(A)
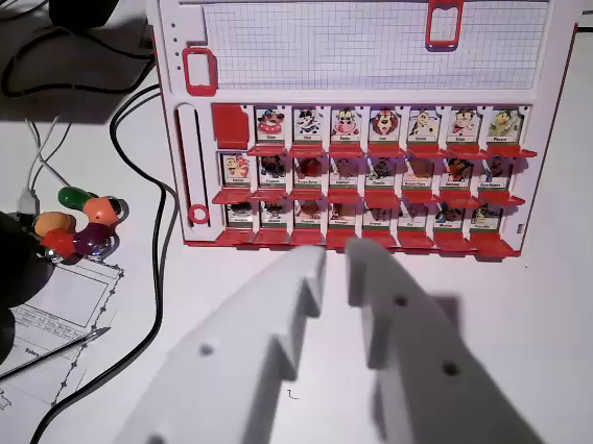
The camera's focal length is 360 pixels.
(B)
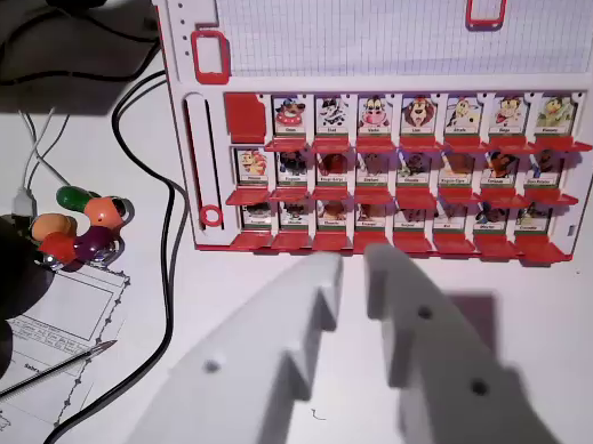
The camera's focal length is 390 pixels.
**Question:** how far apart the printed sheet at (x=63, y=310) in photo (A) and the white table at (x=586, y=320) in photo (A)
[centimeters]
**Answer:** About 45 cm.

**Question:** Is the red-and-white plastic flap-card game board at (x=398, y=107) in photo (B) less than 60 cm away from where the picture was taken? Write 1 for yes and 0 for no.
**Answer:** 1

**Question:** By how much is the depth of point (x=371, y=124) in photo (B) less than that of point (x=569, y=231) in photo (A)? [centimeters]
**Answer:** 5 cm.

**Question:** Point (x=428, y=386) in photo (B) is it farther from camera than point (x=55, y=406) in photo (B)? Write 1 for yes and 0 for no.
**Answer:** 0

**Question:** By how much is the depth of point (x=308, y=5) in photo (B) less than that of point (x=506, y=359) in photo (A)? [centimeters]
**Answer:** 4 cm.

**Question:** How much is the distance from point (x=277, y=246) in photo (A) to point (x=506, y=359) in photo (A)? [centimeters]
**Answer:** About 21 cm.

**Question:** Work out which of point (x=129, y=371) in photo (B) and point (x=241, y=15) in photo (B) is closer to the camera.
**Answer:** Point (x=241, y=15) in photo (B).

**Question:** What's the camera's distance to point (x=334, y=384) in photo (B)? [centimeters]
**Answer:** About 30 cm.

